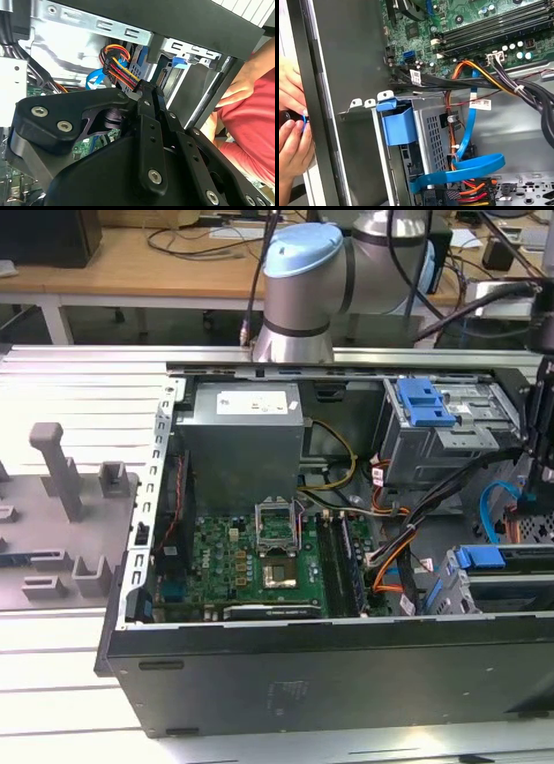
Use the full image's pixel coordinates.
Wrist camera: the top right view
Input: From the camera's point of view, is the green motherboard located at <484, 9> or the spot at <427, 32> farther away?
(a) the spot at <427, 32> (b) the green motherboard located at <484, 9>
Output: a
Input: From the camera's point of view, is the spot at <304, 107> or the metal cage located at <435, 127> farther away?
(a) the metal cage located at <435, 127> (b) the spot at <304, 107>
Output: b
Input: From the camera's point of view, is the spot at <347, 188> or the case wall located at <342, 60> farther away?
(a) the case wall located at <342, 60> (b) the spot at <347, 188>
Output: a
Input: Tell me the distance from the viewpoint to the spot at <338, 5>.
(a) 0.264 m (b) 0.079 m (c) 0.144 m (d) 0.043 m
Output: a
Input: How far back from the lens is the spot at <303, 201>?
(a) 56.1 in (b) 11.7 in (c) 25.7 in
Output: a
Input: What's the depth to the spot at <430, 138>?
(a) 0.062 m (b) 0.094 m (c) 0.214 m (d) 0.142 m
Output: c
